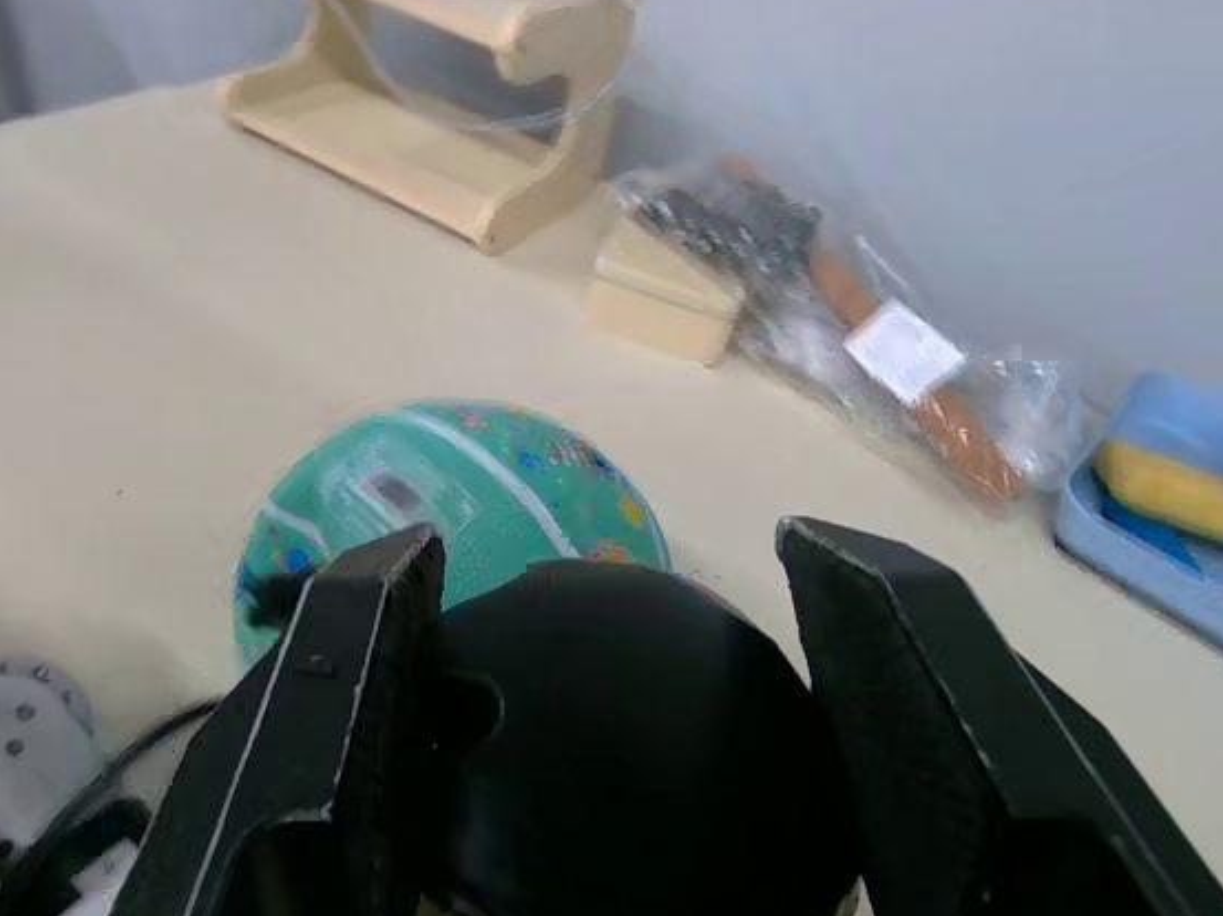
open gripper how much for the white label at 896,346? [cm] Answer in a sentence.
The true width of the white label at 896,346 is 6.3 centimetres.

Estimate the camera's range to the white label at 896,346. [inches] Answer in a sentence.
From where the picture was taken, the white label at 896,346 is about 22.1 inches away.

